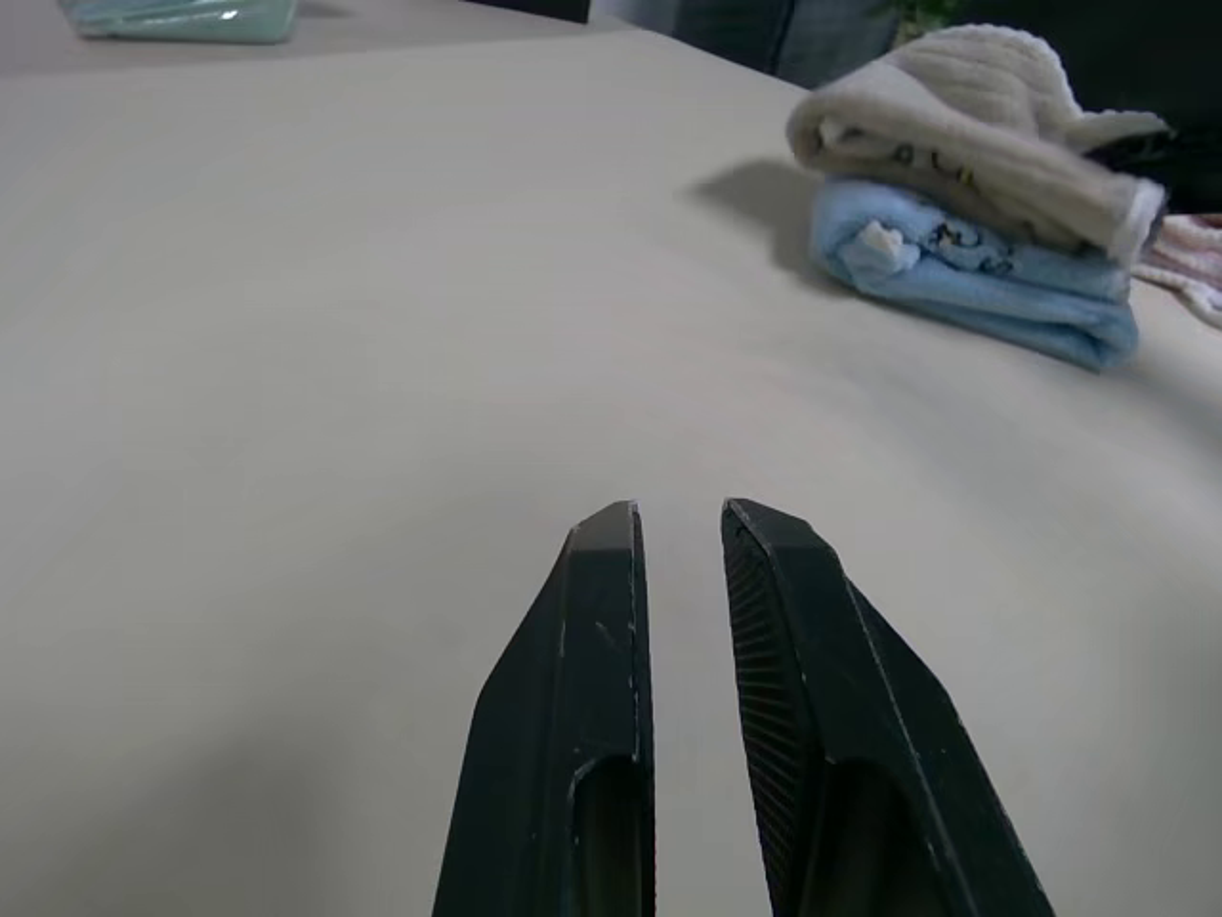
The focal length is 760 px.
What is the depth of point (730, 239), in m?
0.36
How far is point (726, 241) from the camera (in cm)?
36.2
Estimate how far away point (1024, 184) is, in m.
0.31
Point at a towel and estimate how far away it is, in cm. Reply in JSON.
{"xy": [881, 237], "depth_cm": 33.2}
